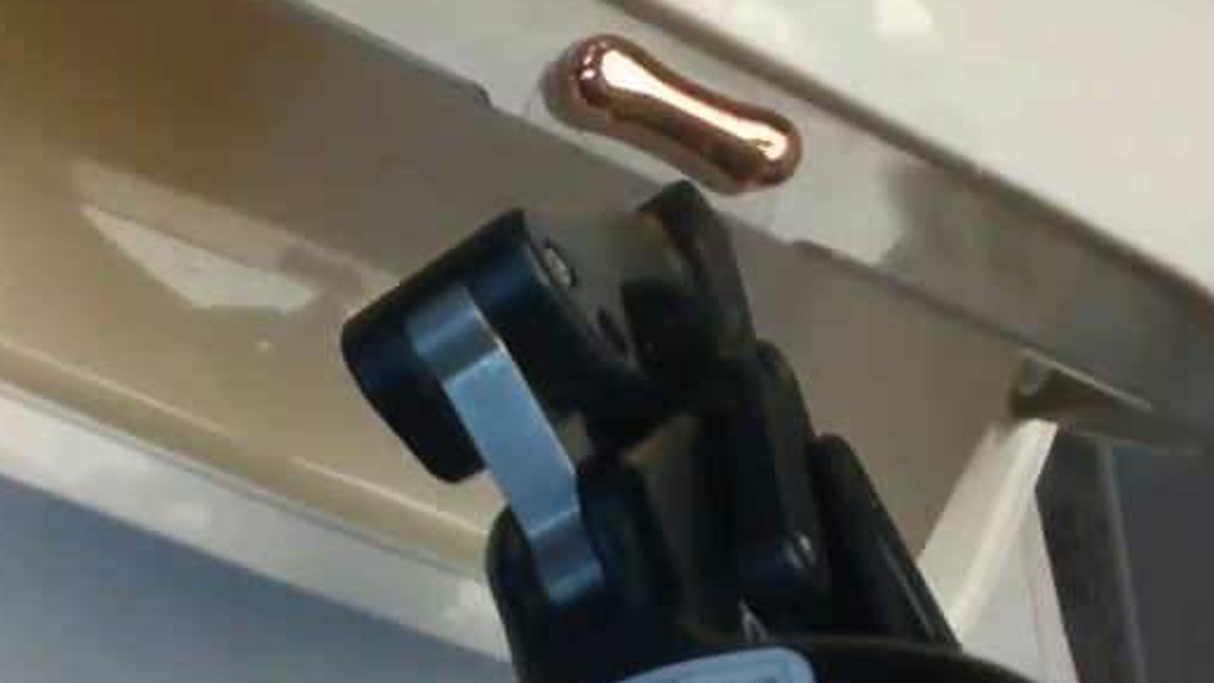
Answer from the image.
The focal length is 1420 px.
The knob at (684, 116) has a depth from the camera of 10in.
